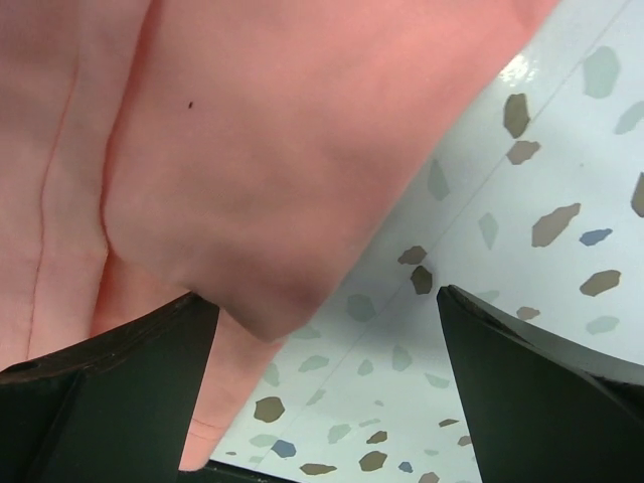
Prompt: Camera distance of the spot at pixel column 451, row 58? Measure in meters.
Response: about 0.104 meters

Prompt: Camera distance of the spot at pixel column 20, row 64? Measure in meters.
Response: about 0.100 meters

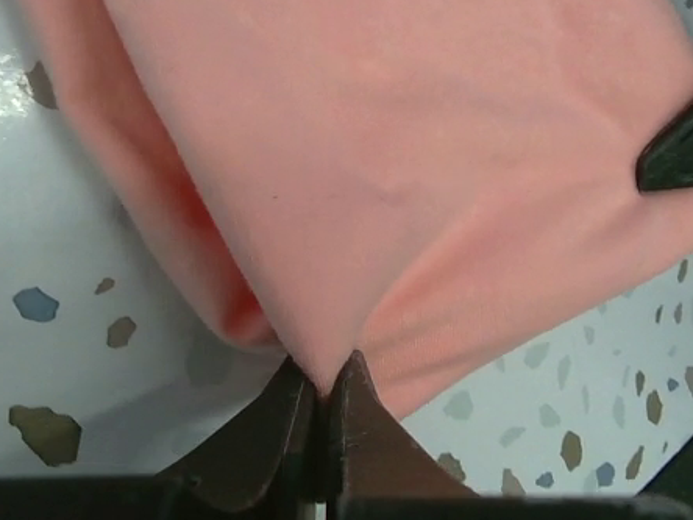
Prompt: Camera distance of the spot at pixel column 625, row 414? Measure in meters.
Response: about 0.290 meters

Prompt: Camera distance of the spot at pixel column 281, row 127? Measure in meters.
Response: about 0.146 meters

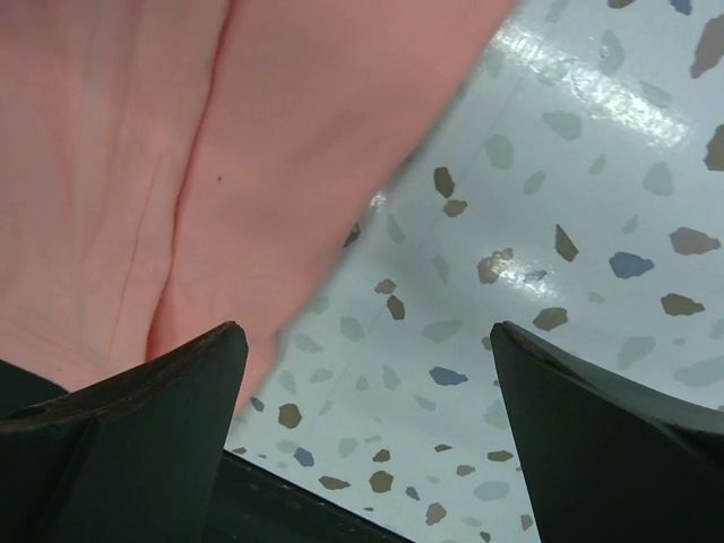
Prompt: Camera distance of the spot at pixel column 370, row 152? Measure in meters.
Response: about 0.194 meters

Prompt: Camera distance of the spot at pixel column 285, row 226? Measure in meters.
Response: about 0.215 meters

